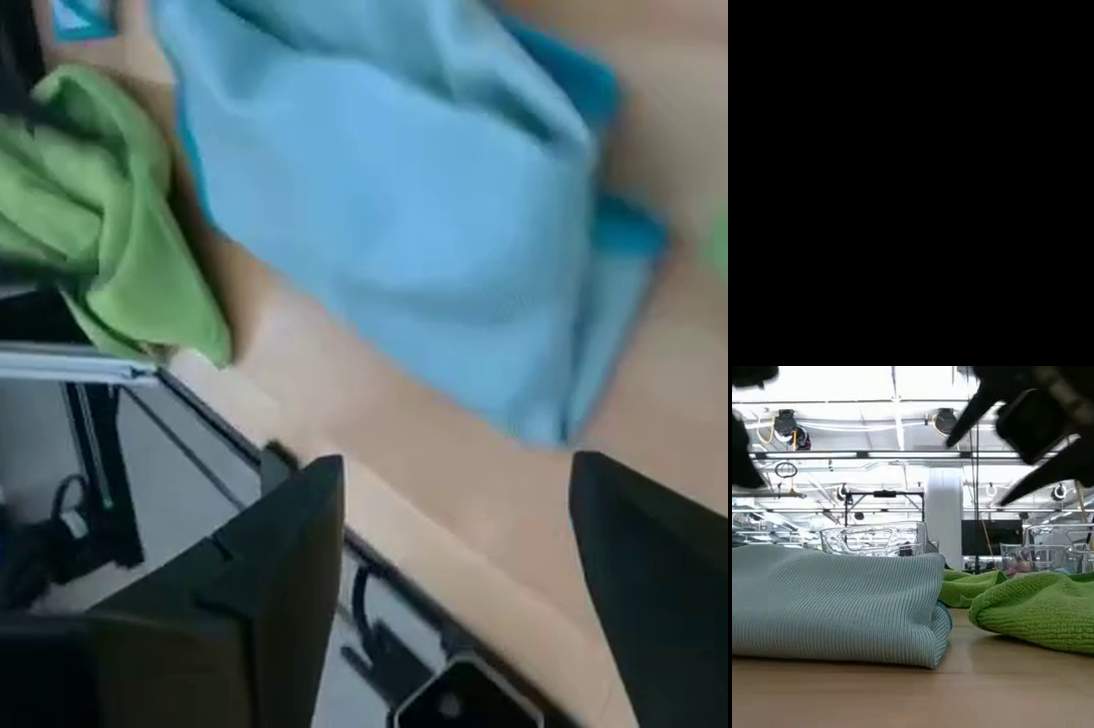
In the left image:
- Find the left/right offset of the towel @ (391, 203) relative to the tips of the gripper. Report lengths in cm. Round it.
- It comes to 1 centimeter left.
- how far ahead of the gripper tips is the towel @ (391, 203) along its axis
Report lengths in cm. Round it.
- Close to 8 centimeters.
